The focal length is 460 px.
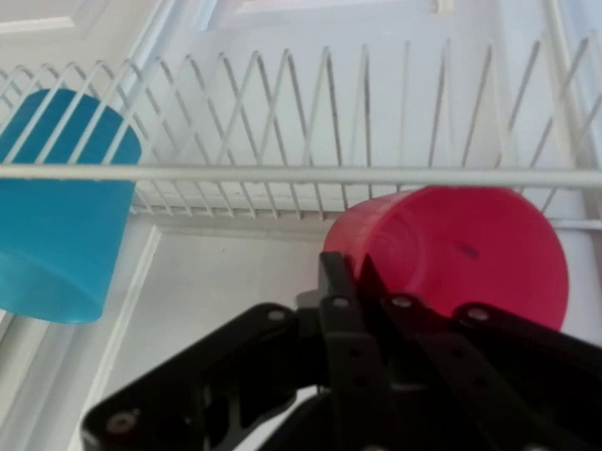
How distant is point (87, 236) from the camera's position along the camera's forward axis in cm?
16.7

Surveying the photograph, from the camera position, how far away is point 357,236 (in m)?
0.169

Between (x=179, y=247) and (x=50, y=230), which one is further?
(x=179, y=247)

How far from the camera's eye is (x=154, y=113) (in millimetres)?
350

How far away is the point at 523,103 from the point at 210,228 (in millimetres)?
209

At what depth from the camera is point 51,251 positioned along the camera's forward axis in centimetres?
15.3

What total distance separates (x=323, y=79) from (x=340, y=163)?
8.7cm

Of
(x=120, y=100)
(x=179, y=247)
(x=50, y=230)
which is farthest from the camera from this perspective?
(x=120, y=100)

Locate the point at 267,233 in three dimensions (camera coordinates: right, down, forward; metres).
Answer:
(-0.020, 0.005, 0.271)

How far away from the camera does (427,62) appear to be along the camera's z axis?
336 millimetres

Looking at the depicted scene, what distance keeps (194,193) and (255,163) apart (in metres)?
0.048

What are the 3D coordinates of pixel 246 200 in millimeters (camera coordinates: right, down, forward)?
(-34, -16, 281)

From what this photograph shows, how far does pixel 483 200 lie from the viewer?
195mm

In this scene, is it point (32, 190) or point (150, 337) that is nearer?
point (32, 190)

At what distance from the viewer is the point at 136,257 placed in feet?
0.901

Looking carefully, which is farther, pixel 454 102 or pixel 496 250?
pixel 454 102

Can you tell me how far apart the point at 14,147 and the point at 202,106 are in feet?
0.663

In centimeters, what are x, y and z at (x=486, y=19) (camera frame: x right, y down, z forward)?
(13.6, -15.2, 35.2)

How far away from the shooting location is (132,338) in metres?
0.245

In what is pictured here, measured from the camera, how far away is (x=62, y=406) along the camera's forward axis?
228 millimetres

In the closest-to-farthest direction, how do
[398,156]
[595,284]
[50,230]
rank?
[50,230], [595,284], [398,156]

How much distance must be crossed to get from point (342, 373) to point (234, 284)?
169 mm

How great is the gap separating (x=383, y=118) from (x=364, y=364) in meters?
0.244
